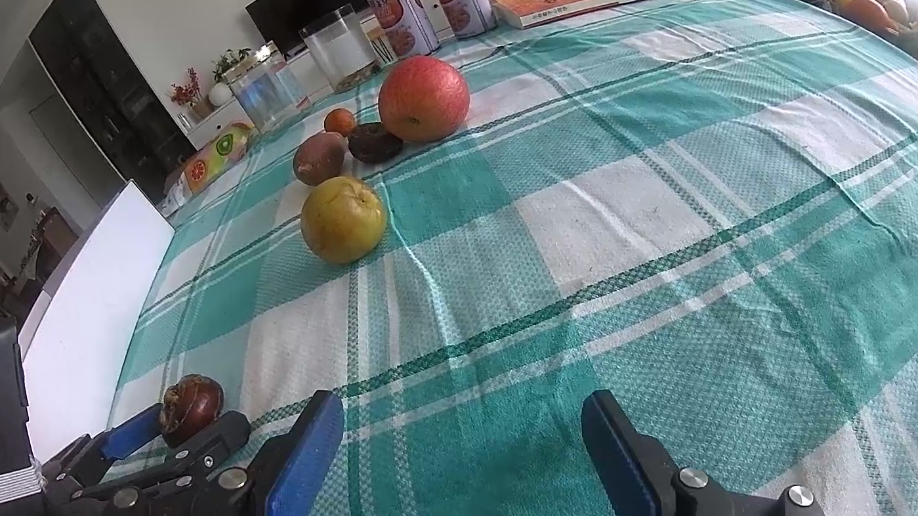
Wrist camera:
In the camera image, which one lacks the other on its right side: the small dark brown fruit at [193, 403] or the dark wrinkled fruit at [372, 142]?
the dark wrinkled fruit
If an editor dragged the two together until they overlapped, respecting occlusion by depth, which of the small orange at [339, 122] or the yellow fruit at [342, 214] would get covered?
the small orange
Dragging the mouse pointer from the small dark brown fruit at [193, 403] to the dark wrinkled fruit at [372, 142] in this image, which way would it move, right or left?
right
